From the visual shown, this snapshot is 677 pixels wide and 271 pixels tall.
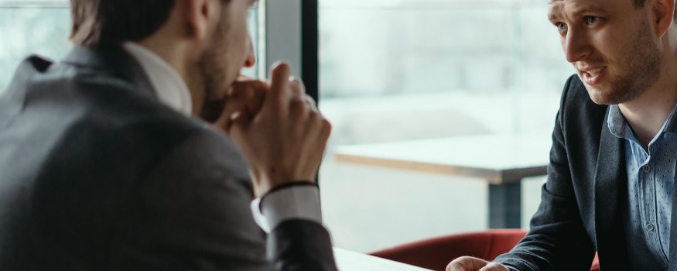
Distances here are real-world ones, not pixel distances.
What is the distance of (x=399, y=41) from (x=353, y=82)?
10.8 inches

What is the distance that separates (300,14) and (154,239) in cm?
195

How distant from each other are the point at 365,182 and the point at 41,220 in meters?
3.21

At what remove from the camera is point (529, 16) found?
3.79m

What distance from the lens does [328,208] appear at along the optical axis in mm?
3765

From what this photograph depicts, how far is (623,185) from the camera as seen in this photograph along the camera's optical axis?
1.85m

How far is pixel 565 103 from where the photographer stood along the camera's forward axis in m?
2.01

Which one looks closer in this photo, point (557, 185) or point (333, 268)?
point (333, 268)

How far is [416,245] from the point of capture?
2.35 meters

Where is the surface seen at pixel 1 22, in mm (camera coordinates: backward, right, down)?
(-2454, -844, -283)

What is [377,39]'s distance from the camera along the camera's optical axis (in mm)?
3687

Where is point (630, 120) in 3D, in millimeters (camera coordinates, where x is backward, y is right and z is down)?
(-1870, 574, -29)

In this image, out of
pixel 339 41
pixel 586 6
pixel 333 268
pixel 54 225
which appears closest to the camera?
pixel 54 225

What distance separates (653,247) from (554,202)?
0.24 m

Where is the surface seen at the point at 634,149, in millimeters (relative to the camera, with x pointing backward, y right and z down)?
(-1843, 572, 28)

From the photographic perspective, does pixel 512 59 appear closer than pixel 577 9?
No

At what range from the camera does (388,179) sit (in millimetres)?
4311

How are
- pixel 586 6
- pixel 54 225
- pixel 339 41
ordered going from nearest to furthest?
pixel 54 225 → pixel 586 6 → pixel 339 41

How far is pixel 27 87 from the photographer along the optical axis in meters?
1.02

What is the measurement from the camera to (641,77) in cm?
179

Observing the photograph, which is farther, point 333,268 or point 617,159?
point 617,159

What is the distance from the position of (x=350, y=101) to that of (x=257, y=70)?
2.97 feet

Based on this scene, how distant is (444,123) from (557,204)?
6.58 feet
